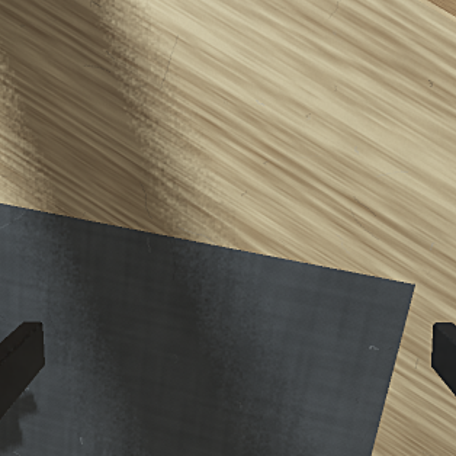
In the gripper's camera frame, the direction toward the point at (269, 395) is down.
From the viewpoint of this photo, the point at (269, 395) is 203 millimetres away.
The point at (311, 93) has a depth from the camera of 169 millimetres.
Lining my fingers up with the point at (311, 93) takes a sideways move of 30 millimetres right.
On the wrist cam picture, the point at (311, 93) is away from where the fingers aim, vertically, by 65 millimetres up.
